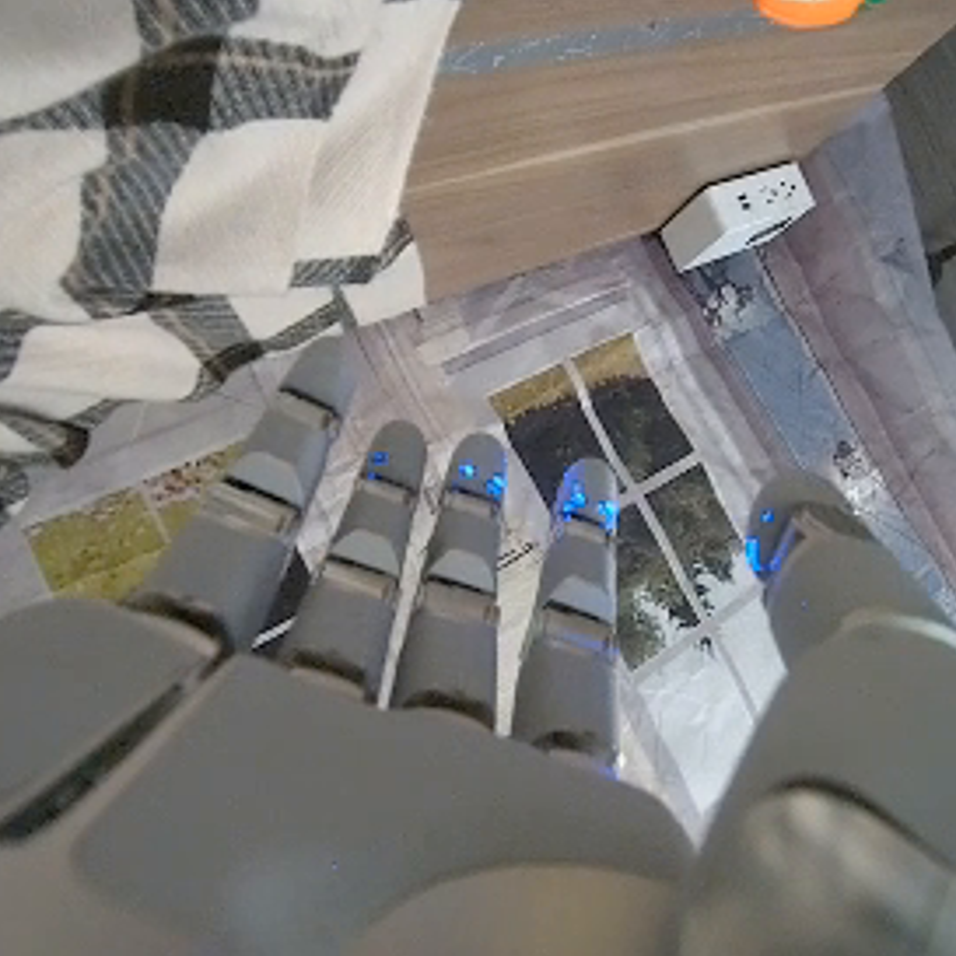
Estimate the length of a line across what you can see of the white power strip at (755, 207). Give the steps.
True size ≈ 15.8 cm
Endpoints: (662, 239), (808, 190)
Size in pixels = √((808 - 662)² + (239 - 190)²) = 154 px
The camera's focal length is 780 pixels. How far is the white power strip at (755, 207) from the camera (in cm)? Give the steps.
Depth = focal length · true size / size in pixels = 780 · 15.8 / 154 = 80.0 cm
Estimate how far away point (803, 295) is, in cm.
85.8
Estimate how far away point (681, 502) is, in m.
0.69
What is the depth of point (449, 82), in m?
0.37
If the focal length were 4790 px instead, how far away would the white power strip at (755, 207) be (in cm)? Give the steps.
Depth = focal length · true size / size in pixels = 4790 · 15.8 / 154 = 491.4 cm
